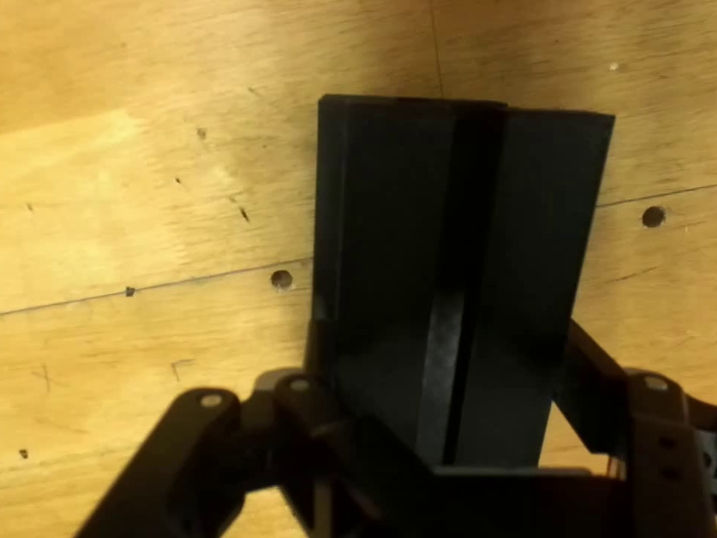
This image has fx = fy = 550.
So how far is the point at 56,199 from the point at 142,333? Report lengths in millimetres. 70mm.
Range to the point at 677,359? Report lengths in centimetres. 26cm.
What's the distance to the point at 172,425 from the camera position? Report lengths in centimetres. 10cm.
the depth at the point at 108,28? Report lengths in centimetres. 21cm.
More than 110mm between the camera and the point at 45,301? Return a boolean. True
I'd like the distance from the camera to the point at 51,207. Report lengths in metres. 0.23m.
